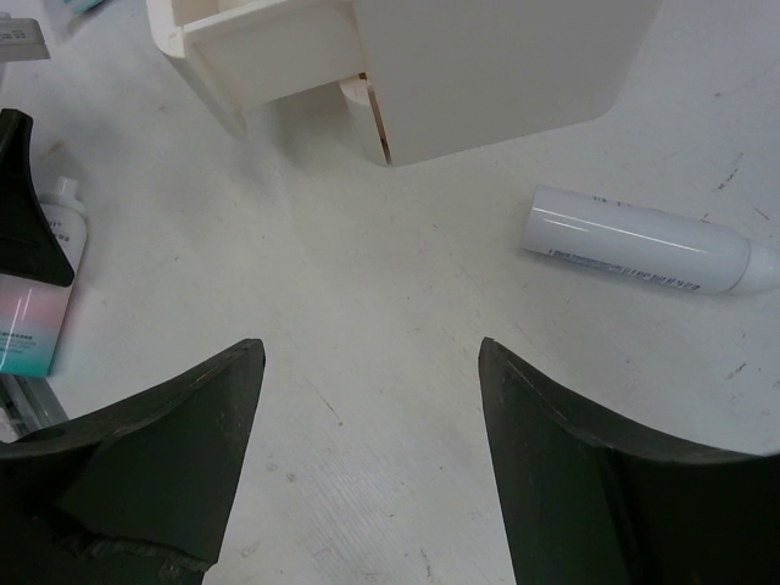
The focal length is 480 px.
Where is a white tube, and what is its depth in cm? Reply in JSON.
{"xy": [622, 238], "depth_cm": 29.3}
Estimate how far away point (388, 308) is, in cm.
34.0
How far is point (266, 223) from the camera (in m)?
0.371
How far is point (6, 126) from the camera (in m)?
0.288
